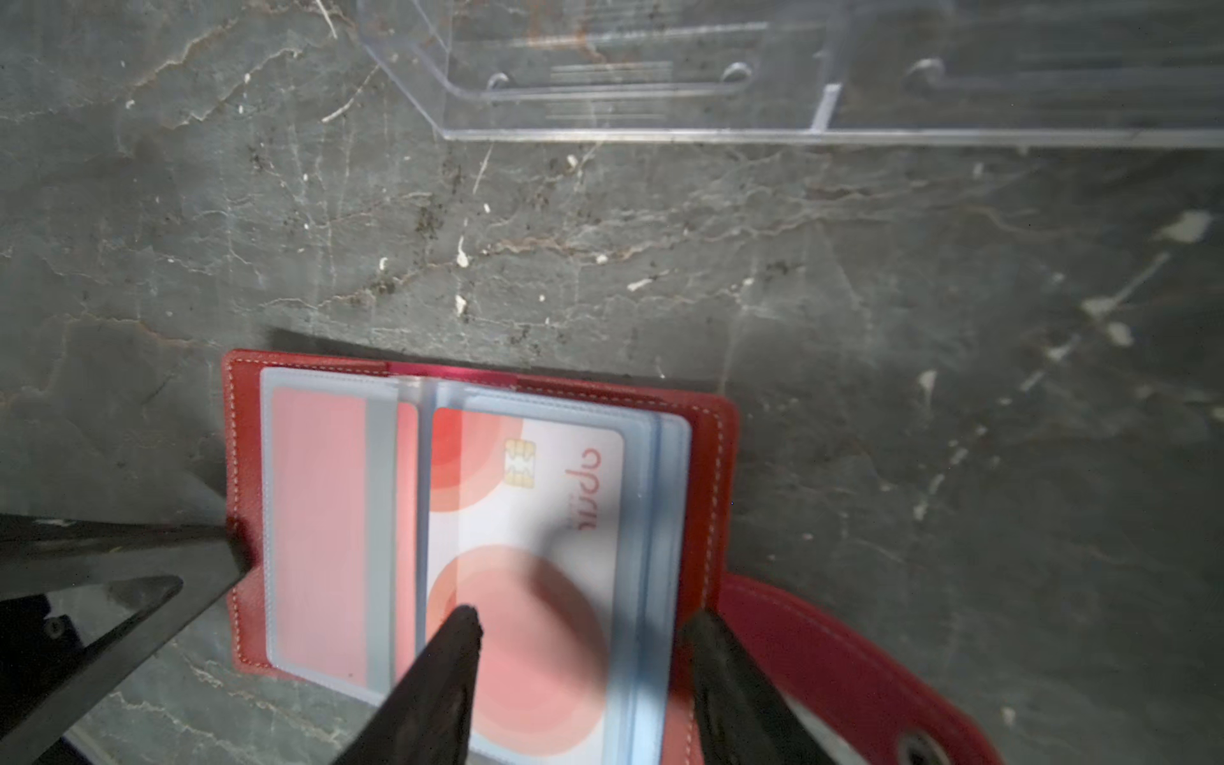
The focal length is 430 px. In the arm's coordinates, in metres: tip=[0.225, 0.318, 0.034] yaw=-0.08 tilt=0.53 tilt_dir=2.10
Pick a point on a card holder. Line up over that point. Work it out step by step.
Card holder: pixel (444, 492)
Where the gripper would land: (596, 600)
Gap right in the picture ≈ -0.043 m
Gap up in the picture ≈ 0.022 m
Picture right, in the arm's axes = (cos(yaw), sin(yaw)) = (cos(-0.08), sin(-0.08)) = (0.997, -0.080)
Picture up, in the arm's axes = (-sin(yaw), cos(yaw)) = (0.080, 0.997)
Move = gap right × picture right + gap up × picture up = -0.043 × (0.997, -0.080) + 0.022 × (0.080, 0.997) = (-0.041, 0.025) m
Goal = tip + move = (0.225, 0.318) + (-0.041, 0.025) = (0.184, 0.343) m
Distance to move = √((-0.041)² + 0.025²) = 0.048 m
Already lined up (within 0.02 m)? 0.048 ≥ 0.02, so no
